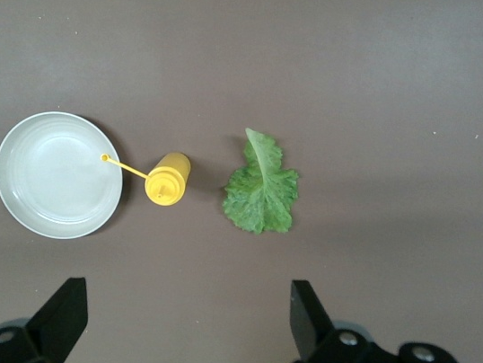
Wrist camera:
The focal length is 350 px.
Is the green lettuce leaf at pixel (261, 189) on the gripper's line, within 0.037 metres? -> nope
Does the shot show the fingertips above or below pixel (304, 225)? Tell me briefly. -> The fingertips appear below pixel (304, 225) in the shot.
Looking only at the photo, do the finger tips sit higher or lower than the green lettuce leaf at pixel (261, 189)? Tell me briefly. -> The finger tips are lower in the photo.
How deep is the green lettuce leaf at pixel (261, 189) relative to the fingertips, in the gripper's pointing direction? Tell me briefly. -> The green lettuce leaf at pixel (261, 189): 0.362 metres.
